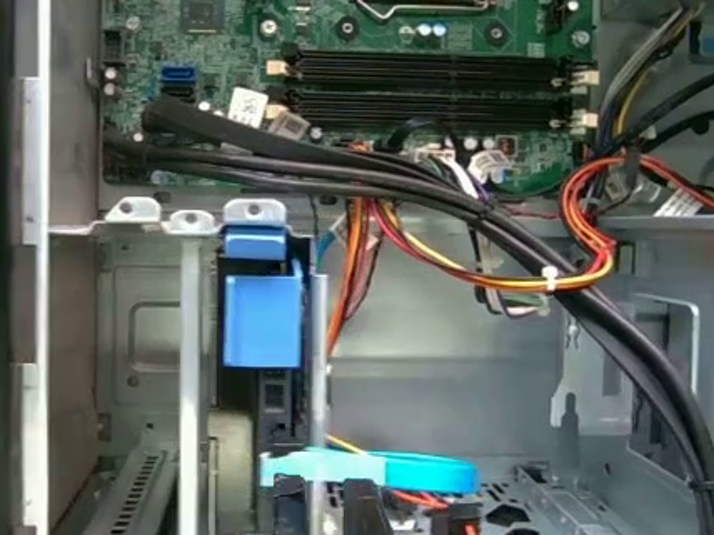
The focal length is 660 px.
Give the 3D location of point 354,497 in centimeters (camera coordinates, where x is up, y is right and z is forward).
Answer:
(-4.9, -0.1, 14.2)

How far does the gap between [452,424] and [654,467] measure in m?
0.101

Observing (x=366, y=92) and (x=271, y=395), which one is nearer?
(x=271, y=395)

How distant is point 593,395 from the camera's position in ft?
1.018

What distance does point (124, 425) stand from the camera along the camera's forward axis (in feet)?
1.093

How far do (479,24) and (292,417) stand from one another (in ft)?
0.760

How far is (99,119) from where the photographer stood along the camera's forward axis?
0.312 m

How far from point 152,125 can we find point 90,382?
5.05 inches

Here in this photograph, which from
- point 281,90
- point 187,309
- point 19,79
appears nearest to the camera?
point 19,79

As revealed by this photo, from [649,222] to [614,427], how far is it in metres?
0.094

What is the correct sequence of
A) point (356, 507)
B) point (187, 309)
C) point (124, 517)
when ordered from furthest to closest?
point (124, 517)
point (187, 309)
point (356, 507)

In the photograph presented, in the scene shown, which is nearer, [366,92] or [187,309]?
[187,309]

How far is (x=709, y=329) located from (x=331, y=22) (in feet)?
0.702

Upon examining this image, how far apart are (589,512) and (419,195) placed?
7.00 inches

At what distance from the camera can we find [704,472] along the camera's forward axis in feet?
0.771

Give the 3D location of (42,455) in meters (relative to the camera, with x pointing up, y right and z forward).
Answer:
(-0.051, -0.085, 0.172)

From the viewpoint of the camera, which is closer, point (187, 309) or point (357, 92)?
point (187, 309)

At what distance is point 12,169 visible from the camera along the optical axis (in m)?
0.161

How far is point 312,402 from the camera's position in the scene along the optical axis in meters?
0.202

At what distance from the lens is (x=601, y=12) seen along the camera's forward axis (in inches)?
13.98

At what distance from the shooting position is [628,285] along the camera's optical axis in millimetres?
316

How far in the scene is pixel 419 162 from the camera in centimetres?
30.9

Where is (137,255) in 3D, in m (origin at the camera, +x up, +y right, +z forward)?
(0.006, -0.113, 0.330)
